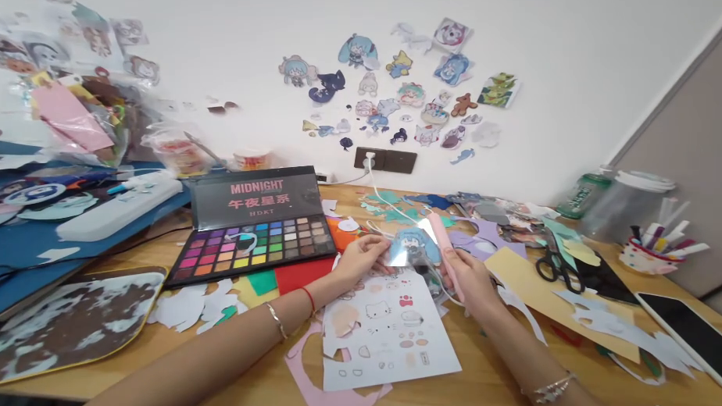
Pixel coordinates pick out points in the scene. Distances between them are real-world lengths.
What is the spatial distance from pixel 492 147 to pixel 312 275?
59.7cm

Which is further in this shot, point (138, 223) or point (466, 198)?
point (466, 198)

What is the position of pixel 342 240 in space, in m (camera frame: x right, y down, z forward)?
(-0.033, 0.089, 0.480)

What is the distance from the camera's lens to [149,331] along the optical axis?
0.351 meters

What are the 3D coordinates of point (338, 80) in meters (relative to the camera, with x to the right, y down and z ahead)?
(-0.055, -0.387, 0.542)

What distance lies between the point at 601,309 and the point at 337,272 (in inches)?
16.39

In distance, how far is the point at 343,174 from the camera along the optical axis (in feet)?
2.418

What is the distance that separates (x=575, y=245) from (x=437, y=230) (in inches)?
15.63

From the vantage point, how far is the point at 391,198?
71.1cm

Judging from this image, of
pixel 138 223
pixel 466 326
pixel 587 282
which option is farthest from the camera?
pixel 587 282

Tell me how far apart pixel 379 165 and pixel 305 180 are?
0.786 ft

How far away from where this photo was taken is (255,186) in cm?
53.6

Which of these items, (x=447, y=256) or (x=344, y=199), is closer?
(x=447, y=256)

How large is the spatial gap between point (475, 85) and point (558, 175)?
42.2 cm

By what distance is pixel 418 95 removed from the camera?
1.803 ft

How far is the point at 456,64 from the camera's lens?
1.613 ft

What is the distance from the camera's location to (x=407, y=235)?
0.430 meters

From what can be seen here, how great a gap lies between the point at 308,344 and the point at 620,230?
0.756m

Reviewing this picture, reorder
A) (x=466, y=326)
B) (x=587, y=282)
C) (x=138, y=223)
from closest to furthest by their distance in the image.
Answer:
(x=466, y=326) < (x=138, y=223) < (x=587, y=282)

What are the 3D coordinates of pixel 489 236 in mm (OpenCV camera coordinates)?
(291, 99, 558)

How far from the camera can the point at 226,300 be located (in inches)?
15.10

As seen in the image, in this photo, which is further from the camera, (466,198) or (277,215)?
(466,198)

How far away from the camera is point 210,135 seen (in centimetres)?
63.7
